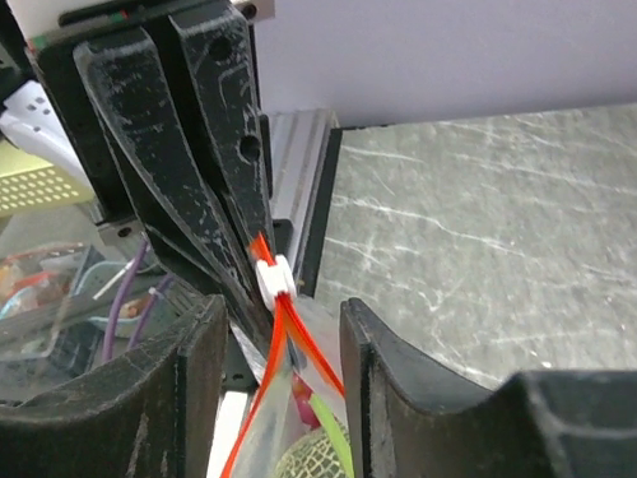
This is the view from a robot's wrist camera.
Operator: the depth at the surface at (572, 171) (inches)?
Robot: 20.7 in
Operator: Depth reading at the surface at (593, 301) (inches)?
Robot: 17.3 in
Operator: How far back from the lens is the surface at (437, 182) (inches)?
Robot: 22.2 in
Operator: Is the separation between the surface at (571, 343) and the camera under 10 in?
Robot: no
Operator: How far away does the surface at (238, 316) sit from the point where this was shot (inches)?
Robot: 7.2 in
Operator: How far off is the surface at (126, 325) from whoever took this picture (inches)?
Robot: 21.3 in
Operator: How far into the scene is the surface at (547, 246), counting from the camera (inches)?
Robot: 19.0 in
